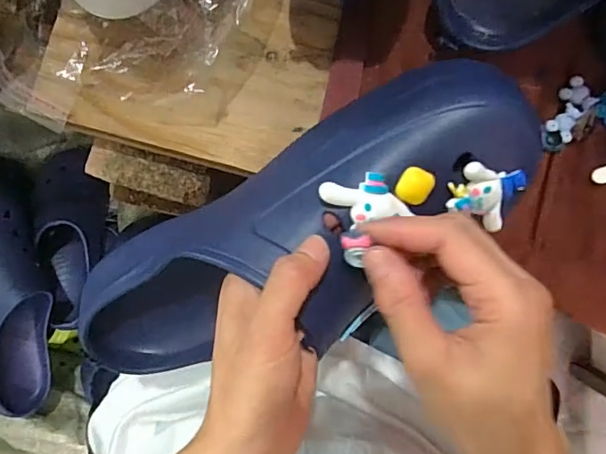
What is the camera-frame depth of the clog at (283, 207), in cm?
29.3
